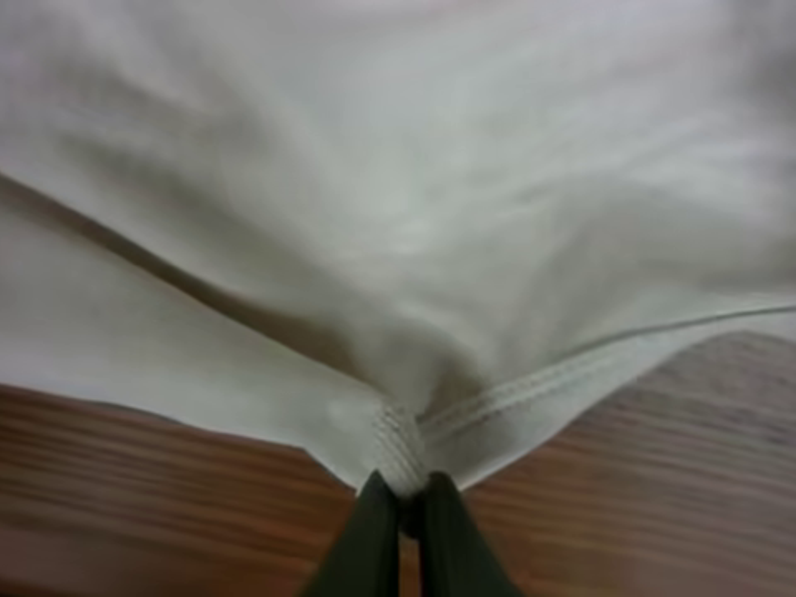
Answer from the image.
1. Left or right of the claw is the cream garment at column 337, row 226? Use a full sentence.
The side of the gripper that the cream garment is on is the left.
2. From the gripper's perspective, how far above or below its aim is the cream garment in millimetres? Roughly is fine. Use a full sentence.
According to the wrist camera, the cream garment sits relative to the claw's center line at 37 mm up.
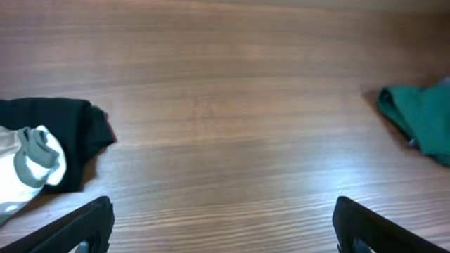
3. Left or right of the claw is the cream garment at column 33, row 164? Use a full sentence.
The side of the gripper that the cream garment is on is the left.
